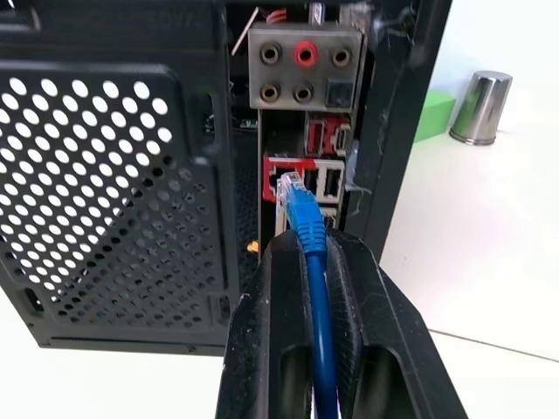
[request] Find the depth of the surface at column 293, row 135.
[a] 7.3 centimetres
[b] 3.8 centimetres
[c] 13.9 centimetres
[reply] [c]
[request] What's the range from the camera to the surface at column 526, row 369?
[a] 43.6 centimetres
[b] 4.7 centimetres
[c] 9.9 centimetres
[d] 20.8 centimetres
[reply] [d]
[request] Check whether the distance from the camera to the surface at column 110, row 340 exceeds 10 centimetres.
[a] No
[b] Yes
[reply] [b]
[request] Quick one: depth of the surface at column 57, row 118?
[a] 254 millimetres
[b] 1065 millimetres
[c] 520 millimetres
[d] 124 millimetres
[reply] [d]
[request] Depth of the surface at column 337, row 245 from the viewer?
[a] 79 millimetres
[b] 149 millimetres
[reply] [a]
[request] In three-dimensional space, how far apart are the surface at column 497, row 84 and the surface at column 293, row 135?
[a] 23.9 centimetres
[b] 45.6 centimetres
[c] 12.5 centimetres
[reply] [b]
